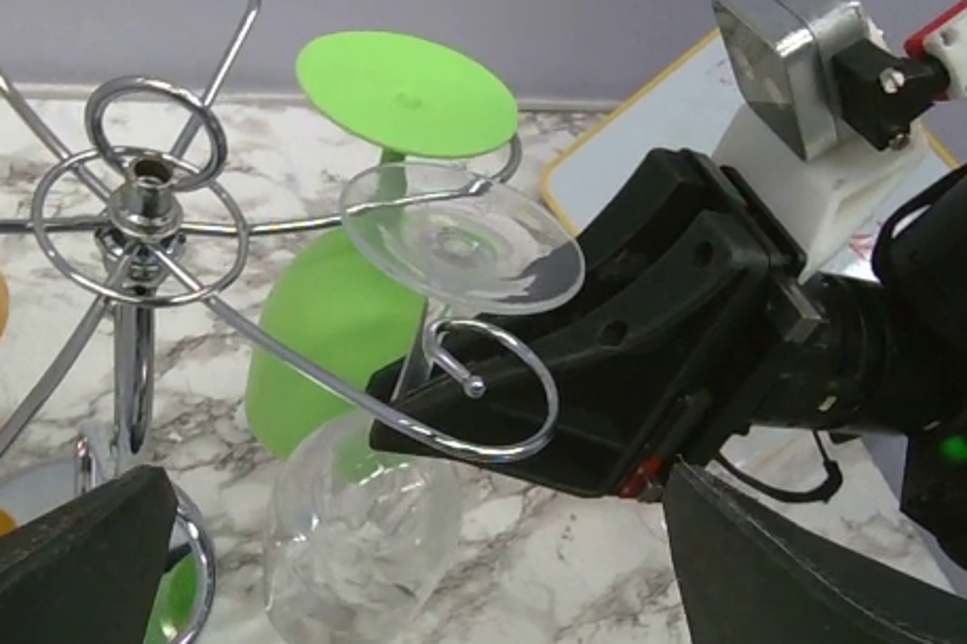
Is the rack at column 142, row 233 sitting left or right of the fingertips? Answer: My answer: left.
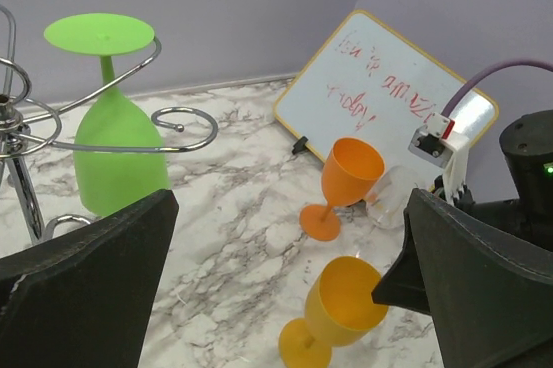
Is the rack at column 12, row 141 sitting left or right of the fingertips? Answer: My answer: left.
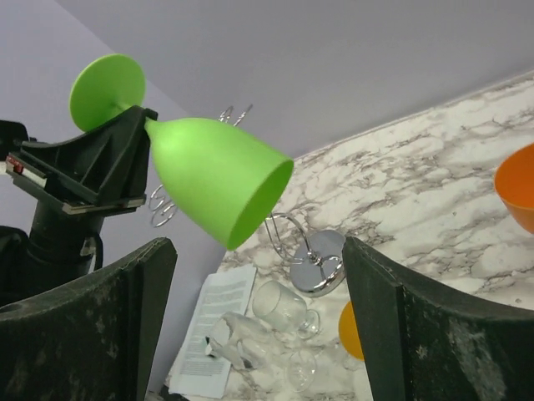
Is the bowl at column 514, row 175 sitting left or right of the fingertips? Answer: My answer: right.
